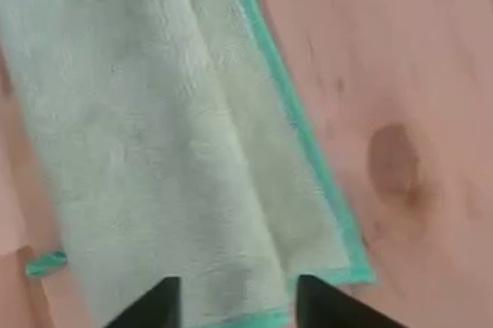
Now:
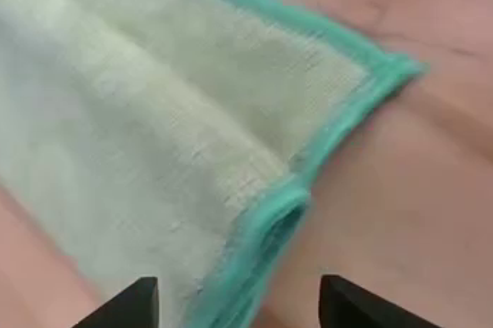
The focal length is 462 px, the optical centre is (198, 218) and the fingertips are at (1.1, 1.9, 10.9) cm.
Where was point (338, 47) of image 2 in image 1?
[344, 234]
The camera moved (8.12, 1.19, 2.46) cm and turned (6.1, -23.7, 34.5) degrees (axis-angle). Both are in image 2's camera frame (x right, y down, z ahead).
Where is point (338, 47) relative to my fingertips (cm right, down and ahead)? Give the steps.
Match in image 1: (344, 234)
Lens distortion: small
With the camera's turn undone = (344, 234) rotated by (-6.1, 23.7, -34.5) degrees = (582, 117)
Shift in x = 582 - 338 = 244 px
Pixels from centre = 582 - 198 = 384 px
Depth = (focal length · move right - pixels from centre · move ahead) / shift = (462 · 8.12 - 384 · 2.46) / 244 = (3751.44 - 944.64) / 244 = 2806.8 / 244 = 11.5 cm
Right of the camera = (x - centre x) · depth / focal length = (338 - 198) · 11.5 / 462 = 3.5 cm
Down from the camera = (y - centre y) · depth / focal length = (47 - 218) · 11.5 / 462 = -4.3 cm
Offset = (right, down, depth) - fingertips = (3.5, -4.3, 11.5) - (1.1, 1.9, 10.9) = (2.4, -6.2, 0.6) cm
Between the fingers? no
